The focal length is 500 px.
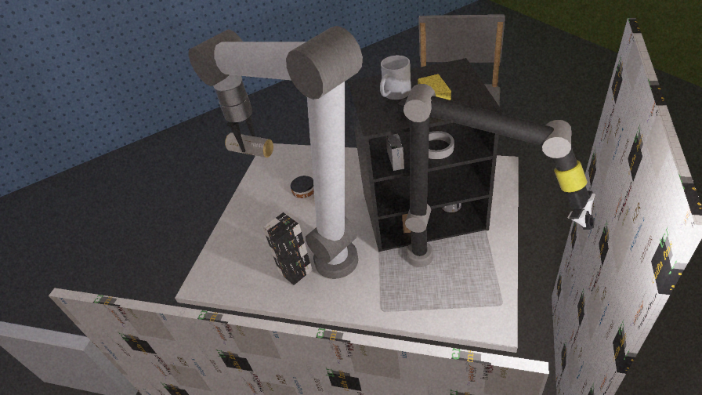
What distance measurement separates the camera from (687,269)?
224.8cm

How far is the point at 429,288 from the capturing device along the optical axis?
4.525 ft

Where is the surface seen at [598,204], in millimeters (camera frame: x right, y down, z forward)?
(745, 22, 1491)

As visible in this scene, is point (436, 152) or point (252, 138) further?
point (252, 138)

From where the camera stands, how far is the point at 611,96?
4.738 ft

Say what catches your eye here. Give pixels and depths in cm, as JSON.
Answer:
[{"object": "mug", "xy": [396, 79], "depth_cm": 124.9}, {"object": "box", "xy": [395, 151], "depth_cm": 126.3}]

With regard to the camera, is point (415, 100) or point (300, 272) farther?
point (300, 272)

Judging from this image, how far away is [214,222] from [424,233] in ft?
5.870

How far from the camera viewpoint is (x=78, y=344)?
1844mm

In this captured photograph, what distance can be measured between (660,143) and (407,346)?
667 millimetres

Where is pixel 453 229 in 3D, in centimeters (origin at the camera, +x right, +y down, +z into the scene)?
(31.2, 9.7, 151.2)

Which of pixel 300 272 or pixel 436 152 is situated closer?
pixel 436 152

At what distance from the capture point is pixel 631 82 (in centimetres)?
125.0

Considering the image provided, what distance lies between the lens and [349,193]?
1.696 meters

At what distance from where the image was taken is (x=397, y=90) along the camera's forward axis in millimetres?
1271

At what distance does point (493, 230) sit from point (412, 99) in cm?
62.6

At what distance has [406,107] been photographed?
106.4 cm

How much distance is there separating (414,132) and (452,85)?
0.894ft
